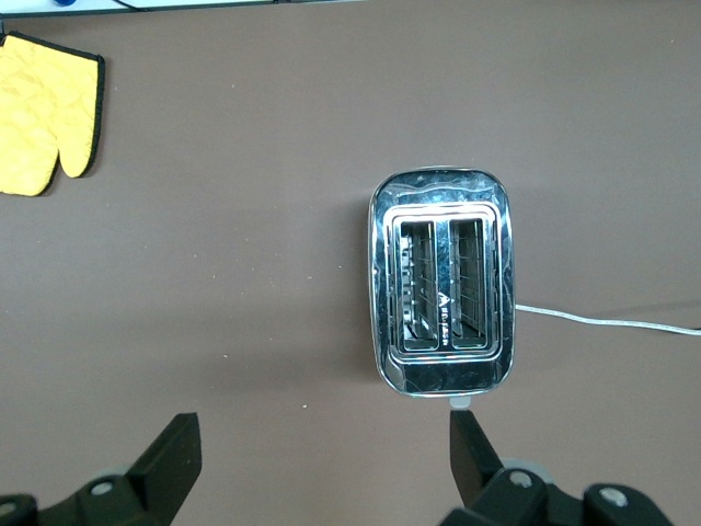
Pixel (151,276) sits 25 in from the camera.
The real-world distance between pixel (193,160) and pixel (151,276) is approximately 7 in.
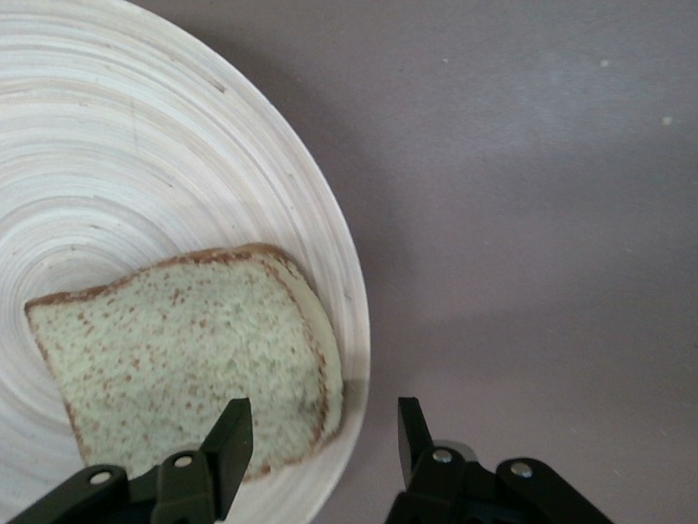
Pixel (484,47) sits 8 in from the camera.
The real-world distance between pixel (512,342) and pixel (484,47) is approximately 6 in.
